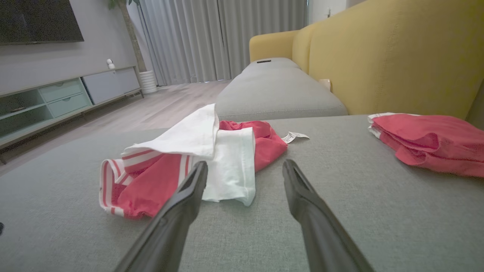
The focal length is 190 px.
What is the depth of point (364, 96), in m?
0.595
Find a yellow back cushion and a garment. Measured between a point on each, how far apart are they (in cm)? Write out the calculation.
Yellow back cushion: pixel (301, 62), depth ≈ 169.8 cm
Garment: pixel (241, 146), depth ≈ 25.2 cm
Offset across the image ≈ 97.1 cm
Depth offset = 169.8 - 25.2 = 144.6 cm
Straight-line distance = √(offset across the image² + depth offset²) = √(97.1² + 144.6²) = 174.2 cm
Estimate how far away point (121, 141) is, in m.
0.452
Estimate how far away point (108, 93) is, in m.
2.313
